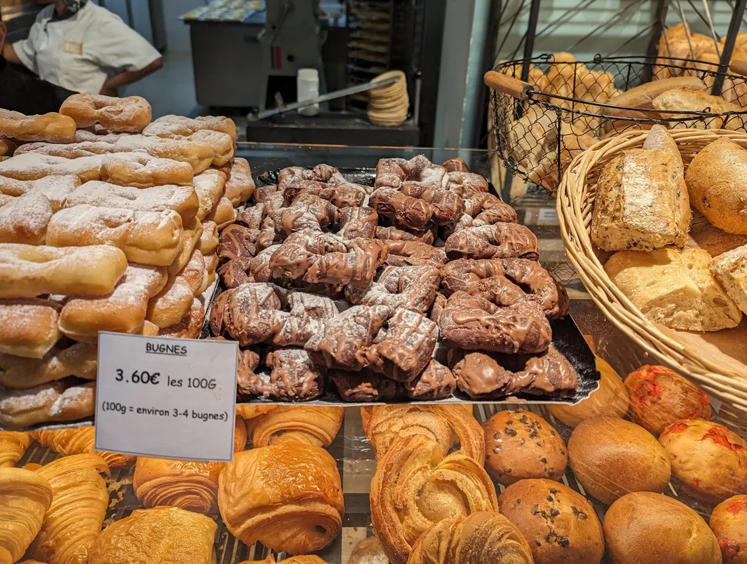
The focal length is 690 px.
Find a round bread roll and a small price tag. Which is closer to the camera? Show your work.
Round bread roll: at (617, 459), depth ≈ 56.1 cm
Small price tag: at (166, 397), depth ≈ 48.9 cm
Comparison: 48.9 < 56.1
Closer: small price tag
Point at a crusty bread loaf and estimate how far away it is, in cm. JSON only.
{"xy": [674, 288], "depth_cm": 62.3}
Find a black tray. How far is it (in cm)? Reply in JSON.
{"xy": [559, 326], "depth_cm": 67.9}
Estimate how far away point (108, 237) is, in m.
0.551
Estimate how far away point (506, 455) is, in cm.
57.4
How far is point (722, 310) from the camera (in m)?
0.624
